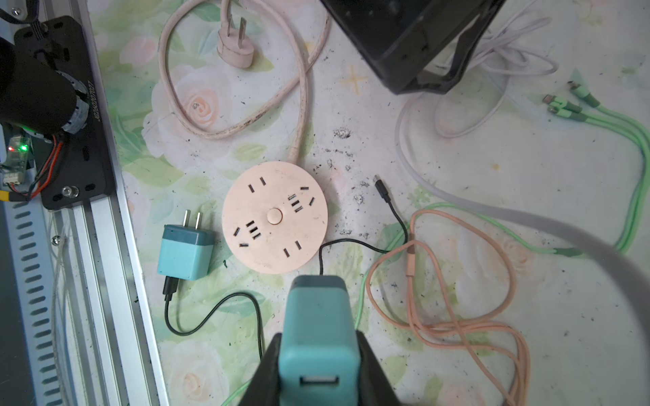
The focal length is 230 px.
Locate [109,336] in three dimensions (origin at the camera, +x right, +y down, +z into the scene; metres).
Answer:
(-0.218, 0.118, 0.236)

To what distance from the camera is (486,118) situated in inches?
9.82

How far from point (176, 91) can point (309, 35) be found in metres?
0.162

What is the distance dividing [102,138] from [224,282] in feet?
0.655

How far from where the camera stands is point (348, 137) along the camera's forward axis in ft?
0.819

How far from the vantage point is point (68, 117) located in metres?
0.231

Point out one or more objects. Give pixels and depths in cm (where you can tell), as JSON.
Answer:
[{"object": "thin black cable", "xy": [354, 241]}, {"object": "round pink plastic socket disc", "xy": [275, 222], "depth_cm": 21.2}]

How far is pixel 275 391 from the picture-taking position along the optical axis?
68 mm

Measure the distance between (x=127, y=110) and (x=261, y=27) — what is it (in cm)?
17.5

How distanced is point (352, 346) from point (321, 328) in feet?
0.038

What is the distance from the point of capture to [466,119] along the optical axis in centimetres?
25.0

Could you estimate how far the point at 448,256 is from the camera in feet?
0.779

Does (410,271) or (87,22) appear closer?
(410,271)

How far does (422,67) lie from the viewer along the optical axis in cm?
10.8

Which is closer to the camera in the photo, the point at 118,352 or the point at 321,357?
the point at 321,357

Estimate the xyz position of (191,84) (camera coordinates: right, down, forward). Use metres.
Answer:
(-0.144, -0.138, 0.257)

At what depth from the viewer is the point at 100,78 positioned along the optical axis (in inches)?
10.18
